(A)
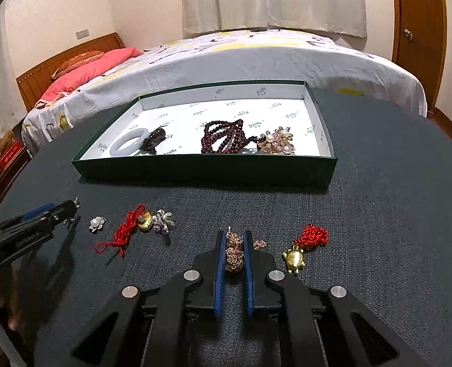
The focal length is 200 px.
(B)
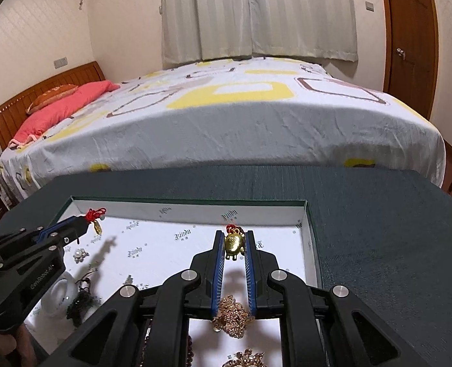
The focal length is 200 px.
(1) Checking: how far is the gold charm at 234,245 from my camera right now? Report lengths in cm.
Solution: 12.4 centimetres
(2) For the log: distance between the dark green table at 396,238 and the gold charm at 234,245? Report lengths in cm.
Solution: 20.3 centimetres
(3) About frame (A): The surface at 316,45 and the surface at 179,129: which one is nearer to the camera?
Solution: the surface at 179,129
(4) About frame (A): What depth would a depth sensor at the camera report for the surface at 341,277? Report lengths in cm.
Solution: 11.2 centimetres
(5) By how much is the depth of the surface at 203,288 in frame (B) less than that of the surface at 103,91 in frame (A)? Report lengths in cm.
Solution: 50.6 centimetres
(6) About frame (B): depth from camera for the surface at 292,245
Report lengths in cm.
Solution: 17.9 centimetres
